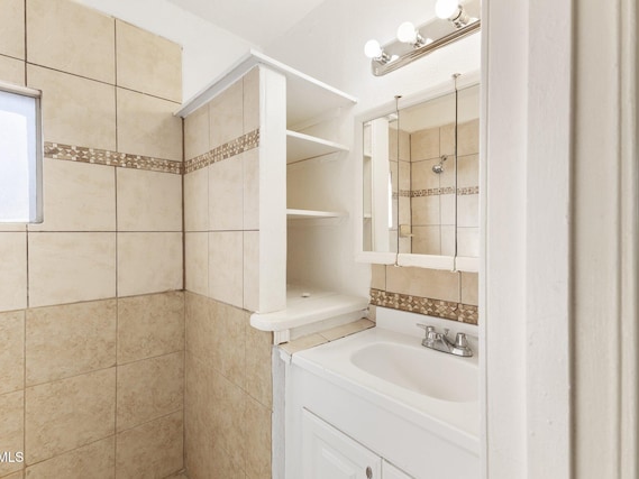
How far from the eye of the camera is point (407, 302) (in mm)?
1255

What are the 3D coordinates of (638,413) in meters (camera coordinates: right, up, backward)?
(0.30, -0.16, -0.31)

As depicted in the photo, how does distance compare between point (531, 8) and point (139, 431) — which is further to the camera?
point (139, 431)

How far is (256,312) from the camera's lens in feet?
3.75

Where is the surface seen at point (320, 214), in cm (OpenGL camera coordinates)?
(0, 11, -136)

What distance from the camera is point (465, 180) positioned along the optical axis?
106 cm

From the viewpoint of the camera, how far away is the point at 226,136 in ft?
4.26

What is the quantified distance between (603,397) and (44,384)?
1.75 meters

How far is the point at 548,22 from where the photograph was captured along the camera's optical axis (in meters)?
0.33

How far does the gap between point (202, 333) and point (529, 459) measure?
1.40m

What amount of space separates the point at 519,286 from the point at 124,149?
5.42 ft

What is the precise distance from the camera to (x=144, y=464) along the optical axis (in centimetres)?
148

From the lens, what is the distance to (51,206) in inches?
48.7

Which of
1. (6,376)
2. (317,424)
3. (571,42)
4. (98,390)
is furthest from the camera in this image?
(98,390)

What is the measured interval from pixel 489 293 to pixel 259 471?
1.17m

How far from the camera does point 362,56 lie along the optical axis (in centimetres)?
140

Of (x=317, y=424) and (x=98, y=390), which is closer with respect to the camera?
(x=317, y=424)

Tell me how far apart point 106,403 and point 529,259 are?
175cm

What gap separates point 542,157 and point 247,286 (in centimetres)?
103

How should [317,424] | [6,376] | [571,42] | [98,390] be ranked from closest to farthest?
[571,42]
[317,424]
[6,376]
[98,390]

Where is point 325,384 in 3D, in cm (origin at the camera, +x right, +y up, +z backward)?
(1, -45, -95)

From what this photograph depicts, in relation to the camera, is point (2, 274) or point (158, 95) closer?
point (2, 274)

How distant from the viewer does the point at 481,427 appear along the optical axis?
38cm
